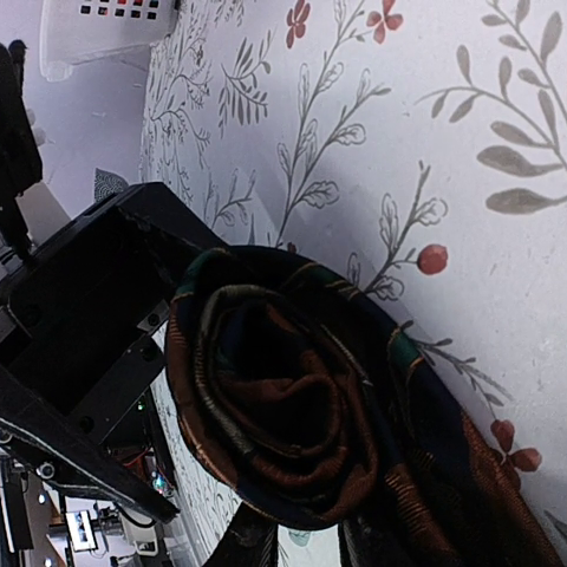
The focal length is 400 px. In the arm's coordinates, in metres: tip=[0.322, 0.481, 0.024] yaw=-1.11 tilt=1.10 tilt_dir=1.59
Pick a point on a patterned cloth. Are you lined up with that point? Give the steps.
Patterned cloth: pixel (313, 408)
Spot straight below the gripper: (350, 472)
Gap right in the image ≈ 0.009 m (measured parallel to the ground, though from here the point appears left of the landing spot)
Gap up in the image ≈ 0.025 m
Image right, in the arm's axes = (cos(yaw), sin(yaw)) = (cos(-1.11), sin(-1.11)) = (0.445, -0.896)
Image up, in the arm's axes = (-sin(yaw), cos(yaw)) = (0.896, 0.445)
Move = gap right · image right + gap up · image up = 0.009 · (0.445, -0.896) + 0.025 · (0.896, 0.445) = (0.026, 0.003) m
Target = tip + move = (0.322, 0.481) + (0.026, 0.003) = (0.348, 0.484) m
Length of the move = √(0.026² + 0.003²) = 0.026 m
Lined up (within 0.02 m)? 0.026 ≥ 0.02, so no
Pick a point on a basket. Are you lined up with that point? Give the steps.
Basket: pixel (82, 30)
Spot straight below the gripper: (350, 472)
Gap right in the image ≈ -0.210 m
Gap up in the image ≈ 0.239 m
Image right, in the arm's axes = (cos(yaw), sin(yaw)) = (cos(-1.11), sin(-1.11)) = (0.445, -0.896)
Image up, in the arm's axes = (-sin(yaw), cos(yaw)) = (0.896, 0.445)
Move = gap right · image right + gap up · image up = -0.210 · (0.445, -0.896) + 0.239 · (0.896, 0.445) = (0.121, 0.295) m
Target = tip + move = (0.322, 0.481) + (0.121, 0.295) = (0.443, 0.776) m
Length of the move = √(0.121² + 0.295²) = 0.319 m
Lined up (within 0.02 m)? 0.319 ≥ 0.02, so no
